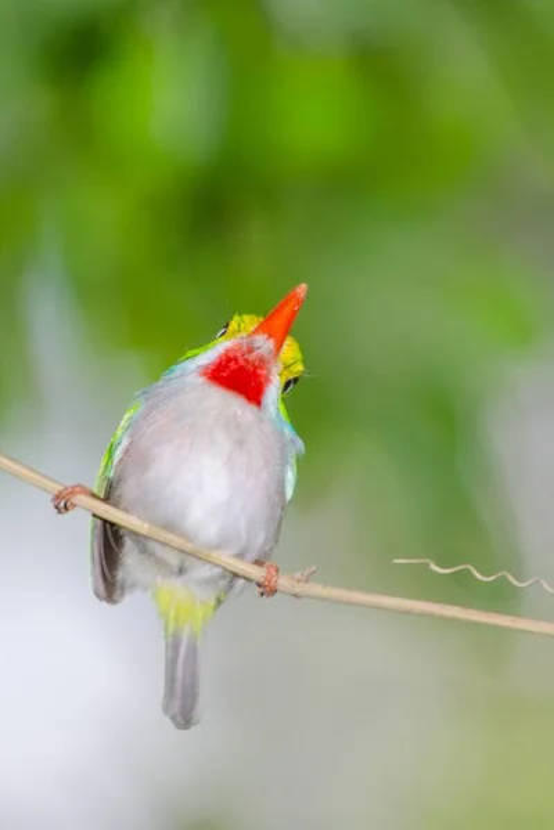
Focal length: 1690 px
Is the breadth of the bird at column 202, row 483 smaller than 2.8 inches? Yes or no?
yes
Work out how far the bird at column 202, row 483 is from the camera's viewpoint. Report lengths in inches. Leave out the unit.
14.4
